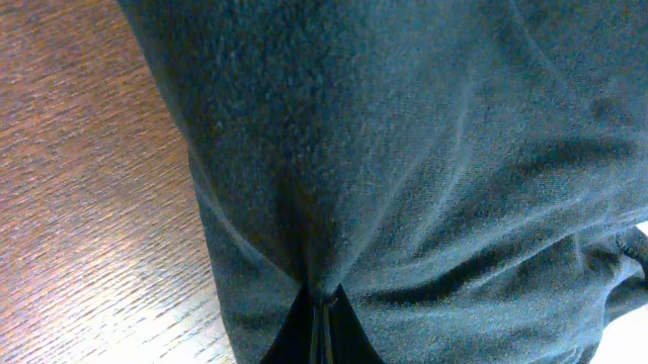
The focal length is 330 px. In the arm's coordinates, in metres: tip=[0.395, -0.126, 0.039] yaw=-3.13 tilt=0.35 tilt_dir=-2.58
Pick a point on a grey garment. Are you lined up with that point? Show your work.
Grey garment: pixel (415, 131)
Where the gripper would land: (298, 252)
Gap right in the image ≈ 0.048 m
Gap up in the image ≈ 0.043 m
Image right, in the arm's axes = (cos(yaw), sin(yaw)) = (cos(-3.13), sin(-3.13)) = (-1.000, -0.012)
Image up, in the arm's axes = (-sin(yaw), cos(yaw)) = (0.012, -1.000)
Move = gap right × image right + gap up × image up = 0.048 × (-1.000, -0.012) + 0.043 × (0.012, -1.000) = (-0.047, -0.044) m
Goal = tip + move = (0.395, -0.126) + (-0.047, -0.044) = (0.348, -0.170) m
Length of the move = √((-0.047)² + (-0.044)²) = 0.064 m
Lined up (within 0.02 m)? 0.064 ≥ 0.02, so no
